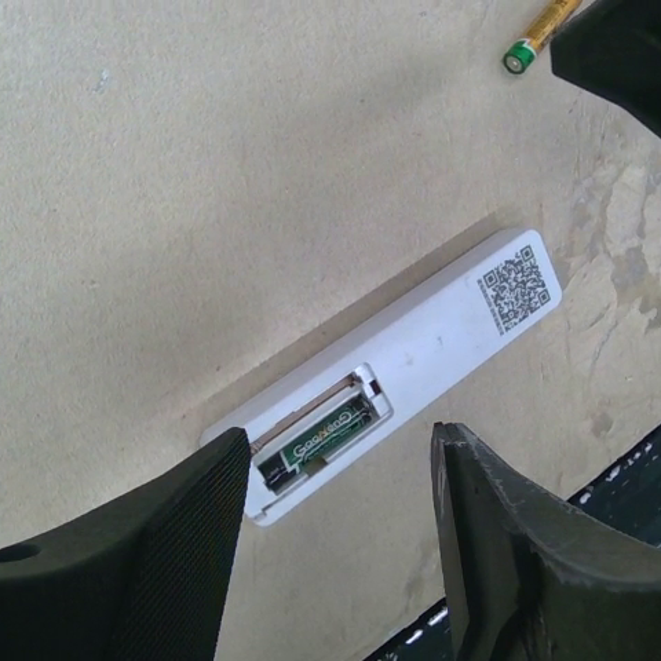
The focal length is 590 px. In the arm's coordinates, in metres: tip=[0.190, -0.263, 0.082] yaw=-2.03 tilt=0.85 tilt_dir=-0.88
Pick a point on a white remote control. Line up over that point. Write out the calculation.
White remote control: at (420, 343)
Going straight down, the gripper lands at: (286, 395)
Gap right in the picture ≈ 0.050 m
Gap up in the picture ≈ 0.016 m
Picture right, in the arm's axes = (cos(yaw), sin(yaw)) = (cos(-2.03), sin(-2.03)) = (-0.443, -0.896)
Picture up, in the arm's axes = (-sin(yaw), cos(yaw)) = (0.896, -0.443)
Move = gap right · picture right + gap up · picture up = 0.050 · (-0.443, -0.896) + 0.016 · (0.896, -0.443) = (-0.008, -0.052) m
Target = tip + move = (0.190, -0.263) + (-0.008, -0.052) = (0.182, -0.315) m
Distance to move = √((-0.008)² + (-0.052)²) = 0.053 m
Lined up already (within 0.02 m)? 0.053 ≥ 0.02, so no
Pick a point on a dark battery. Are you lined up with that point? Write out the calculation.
Dark battery: at (318, 441)
Going straight down, the gripper lands at: (286, 395)
Gap right in the picture ≈ 0.012 m
Gap up in the picture ≈ -0.017 m
Picture right, in the arm's axes = (cos(yaw), sin(yaw)) = (cos(-2.03), sin(-2.03)) = (-0.443, -0.896)
Picture up, in the arm's axes = (-sin(yaw), cos(yaw)) = (0.896, -0.443)
Move = gap right · picture right + gap up · picture up = 0.012 · (-0.443, -0.896) + (-0.017) · (0.896, -0.443) = (-0.021, -0.003) m
Target = tip + move = (0.190, -0.263) + (-0.021, -0.003) = (0.169, -0.266) m
Distance to move = √((-0.021)² + (-0.003)²) = 0.021 m
Lined up (within 0.02 m)? 0.021 ≥ 0.02, so no
